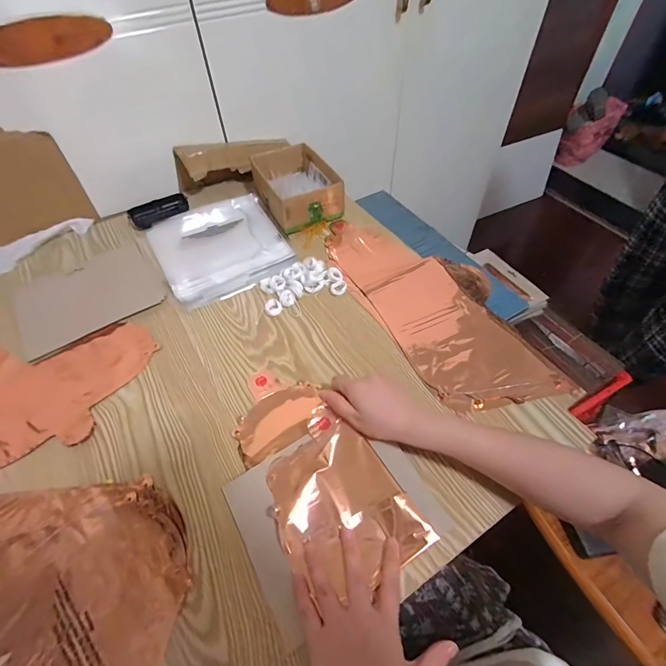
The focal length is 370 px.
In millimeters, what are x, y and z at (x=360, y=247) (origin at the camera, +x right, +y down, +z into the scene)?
(49, -152, 653)

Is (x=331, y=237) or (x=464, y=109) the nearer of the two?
(x=331, y=237)

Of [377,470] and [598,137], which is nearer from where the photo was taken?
[377,470]

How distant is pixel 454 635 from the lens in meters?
0.424

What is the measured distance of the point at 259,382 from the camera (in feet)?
1.614

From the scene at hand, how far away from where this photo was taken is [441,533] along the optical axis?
37.7 centimetres

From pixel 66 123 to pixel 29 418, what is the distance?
0.570 m

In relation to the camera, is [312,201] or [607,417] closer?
[312,201]

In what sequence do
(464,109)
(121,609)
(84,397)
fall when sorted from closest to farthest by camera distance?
1. (121,609)
2. (84,397)
3. (464,109)

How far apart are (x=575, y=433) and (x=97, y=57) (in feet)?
3.140

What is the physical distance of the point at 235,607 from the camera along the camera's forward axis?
348mm

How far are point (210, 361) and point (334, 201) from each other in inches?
14.31

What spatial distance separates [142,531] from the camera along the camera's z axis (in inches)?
15.09

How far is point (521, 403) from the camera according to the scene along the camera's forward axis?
1.518 feet

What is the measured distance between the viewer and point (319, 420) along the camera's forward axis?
43.4 centimetres

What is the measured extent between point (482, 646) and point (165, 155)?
1000 millimetres

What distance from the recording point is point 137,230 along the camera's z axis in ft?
2.284

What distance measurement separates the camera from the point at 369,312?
56.4 cm

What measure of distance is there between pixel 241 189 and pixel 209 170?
7.5 cm

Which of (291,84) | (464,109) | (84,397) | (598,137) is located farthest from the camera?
(598,137)

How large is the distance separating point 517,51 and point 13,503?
148.6 cm

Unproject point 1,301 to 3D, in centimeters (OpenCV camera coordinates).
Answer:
(-54.0, -5.1, 59.7)

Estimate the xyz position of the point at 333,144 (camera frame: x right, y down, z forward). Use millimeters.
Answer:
(2, -571, 1112)
